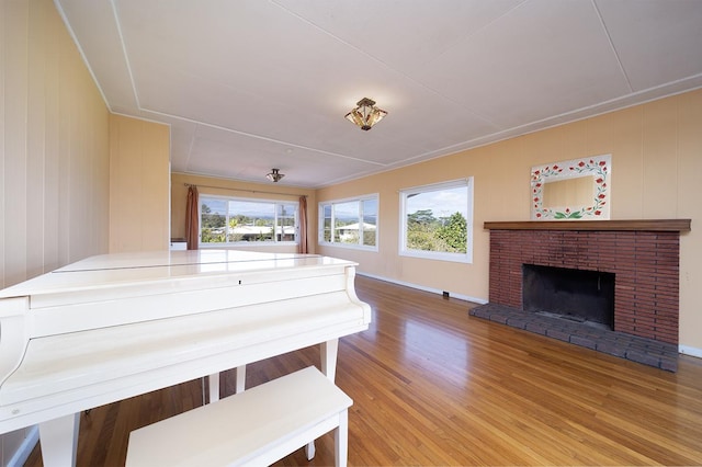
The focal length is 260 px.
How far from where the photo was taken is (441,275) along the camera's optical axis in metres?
4.69

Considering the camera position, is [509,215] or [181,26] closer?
[181,26]

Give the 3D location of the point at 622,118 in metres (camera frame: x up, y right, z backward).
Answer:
(1.27, 3.00, -2.83)

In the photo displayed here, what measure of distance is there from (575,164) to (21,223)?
16.1 ft

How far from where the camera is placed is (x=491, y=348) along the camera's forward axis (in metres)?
2.63

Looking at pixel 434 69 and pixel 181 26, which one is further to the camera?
pixel 434 69

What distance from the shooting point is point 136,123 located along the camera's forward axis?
3084 mm

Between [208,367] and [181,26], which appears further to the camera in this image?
[181,26]

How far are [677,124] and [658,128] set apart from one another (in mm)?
118

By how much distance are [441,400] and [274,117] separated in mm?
3319

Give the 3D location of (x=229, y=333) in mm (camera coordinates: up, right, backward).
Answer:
(-409, -494, -1043)

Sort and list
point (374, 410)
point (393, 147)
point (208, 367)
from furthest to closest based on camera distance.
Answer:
1. point (393, 147)
2. point (374, 410)
3. point (208, 367)

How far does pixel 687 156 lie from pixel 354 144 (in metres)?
3.67

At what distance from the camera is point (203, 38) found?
1.85m

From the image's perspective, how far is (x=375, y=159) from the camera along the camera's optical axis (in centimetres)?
503

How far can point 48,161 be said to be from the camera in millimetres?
1581

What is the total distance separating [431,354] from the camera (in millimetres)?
2512

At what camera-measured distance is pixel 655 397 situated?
1851 millimetres

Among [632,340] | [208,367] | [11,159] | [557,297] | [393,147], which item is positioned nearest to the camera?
[208,367]

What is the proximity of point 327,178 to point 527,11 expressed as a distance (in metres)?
5.38

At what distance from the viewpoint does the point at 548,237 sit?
3350 millimetres

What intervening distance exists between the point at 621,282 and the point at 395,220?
3.54 m

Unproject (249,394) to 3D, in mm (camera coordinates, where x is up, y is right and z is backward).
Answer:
(-743, -469, -1184)
